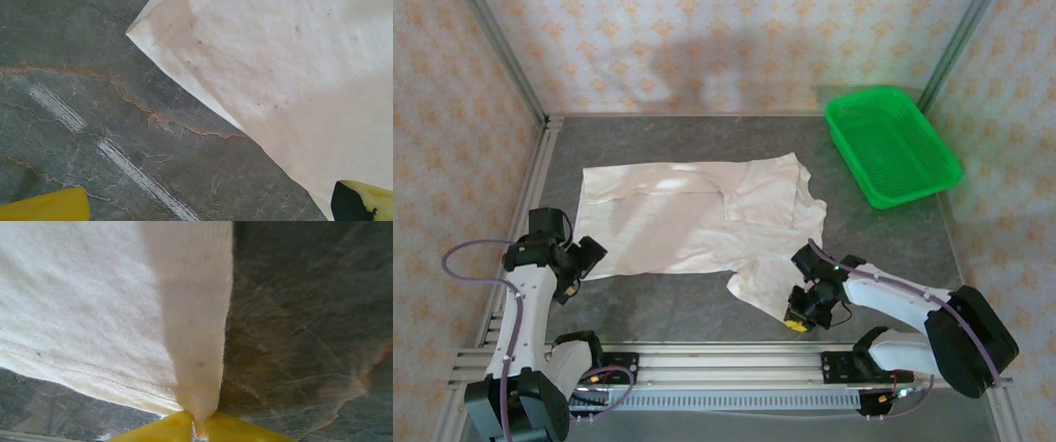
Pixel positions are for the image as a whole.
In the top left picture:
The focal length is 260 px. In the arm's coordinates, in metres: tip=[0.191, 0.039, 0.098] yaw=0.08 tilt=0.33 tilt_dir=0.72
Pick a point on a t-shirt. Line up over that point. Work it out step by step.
T-shirt: pixel (294, 53)
Where the gripper would land: (174, 117)
Gap right in the image ≈ 0.088 m
Gap up in the image ≈ 0.041 m
Image right, in the arm's axes = (cos(yaw), sin(yaw)) = (cos(0.08), sin(0.08)) = (0.997, 0.080)
Image up, in the arm's axes = (-sin(yaw), cos(yaw)) = (-0.080, 0.997)
Move = gap right × image right + gap up × image up = 0.088 × (0.997, 0.080) + 0.041 × (-0.080, 0.997) = (0.084, 0.048) m
Target = tip + move = (0.191, 0.039) + (0.084, 0.048) = (0.275, 0.087) m
Distance to move = √(0.084² + 0.048²) = 0.097 m
Lined up already (within 0.02 m)? 0.097 ≥ 0.02, so no
